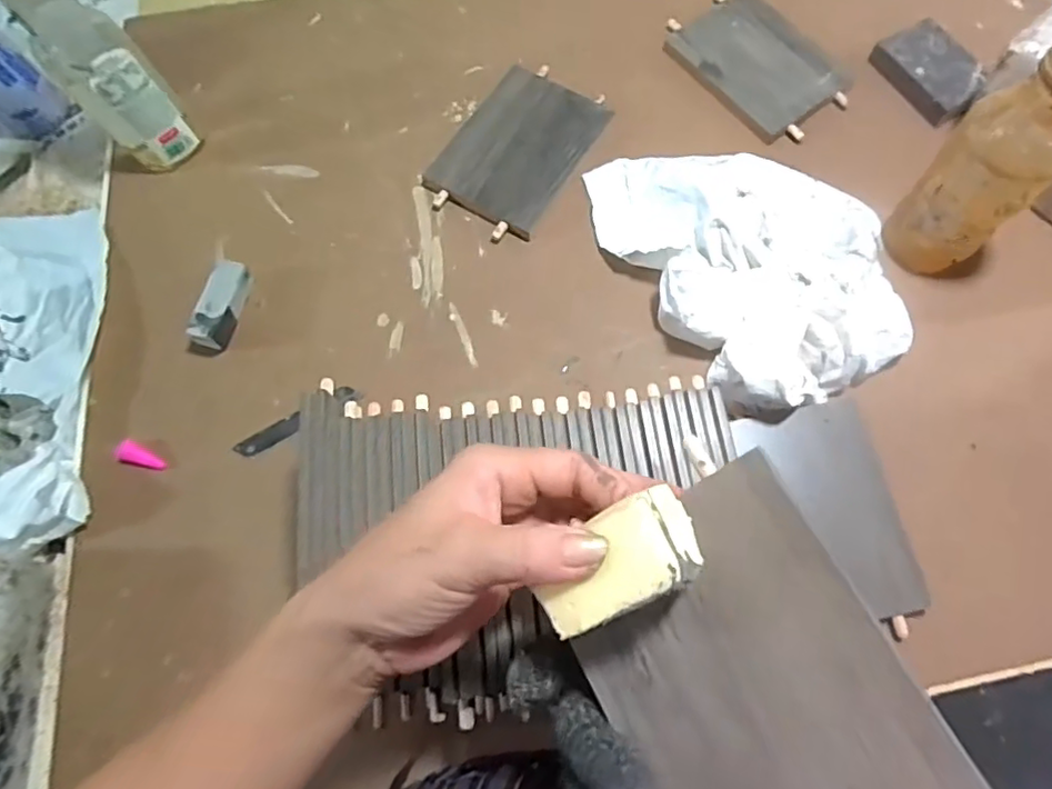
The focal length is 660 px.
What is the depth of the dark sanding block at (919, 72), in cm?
63.6
